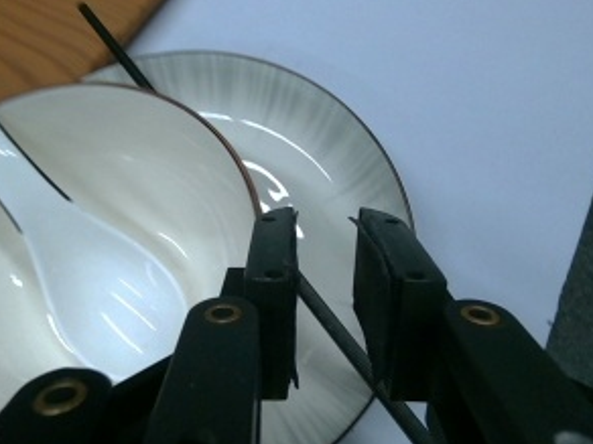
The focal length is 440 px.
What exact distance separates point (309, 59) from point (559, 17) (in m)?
0.142

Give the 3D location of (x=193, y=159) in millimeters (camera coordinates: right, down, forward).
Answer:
(-34, -21, 147)

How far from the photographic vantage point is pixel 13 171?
13.4 cm

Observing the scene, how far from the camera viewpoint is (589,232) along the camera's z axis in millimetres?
853

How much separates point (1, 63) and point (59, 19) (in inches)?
1.52

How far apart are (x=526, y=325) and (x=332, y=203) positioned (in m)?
0.097

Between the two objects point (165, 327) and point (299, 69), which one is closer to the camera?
point (165, 327)

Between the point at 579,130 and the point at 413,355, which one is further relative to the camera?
the point at 579,130

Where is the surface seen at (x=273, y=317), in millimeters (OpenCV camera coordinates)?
(-4, 17, 77)

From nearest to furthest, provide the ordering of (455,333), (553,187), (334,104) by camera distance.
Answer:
(455,333), (334,104), (553,187)

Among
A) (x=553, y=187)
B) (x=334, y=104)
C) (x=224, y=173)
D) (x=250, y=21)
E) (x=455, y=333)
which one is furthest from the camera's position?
(x=250, y=21)

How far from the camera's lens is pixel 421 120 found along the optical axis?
8.66 inches

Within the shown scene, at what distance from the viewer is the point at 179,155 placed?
0.150 m

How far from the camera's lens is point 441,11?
24.4 cm

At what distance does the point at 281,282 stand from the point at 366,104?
16.6cm

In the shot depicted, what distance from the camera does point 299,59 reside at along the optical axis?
0.231 m

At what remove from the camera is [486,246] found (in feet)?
0.650

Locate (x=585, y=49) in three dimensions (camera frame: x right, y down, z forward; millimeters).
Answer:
(155, -92, 239)

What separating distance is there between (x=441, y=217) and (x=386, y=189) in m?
0.043

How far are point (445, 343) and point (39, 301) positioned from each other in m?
0.147

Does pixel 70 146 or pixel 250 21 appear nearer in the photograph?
pixel 70 146

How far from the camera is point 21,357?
15.0 centimetres

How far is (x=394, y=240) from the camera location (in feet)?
0.293
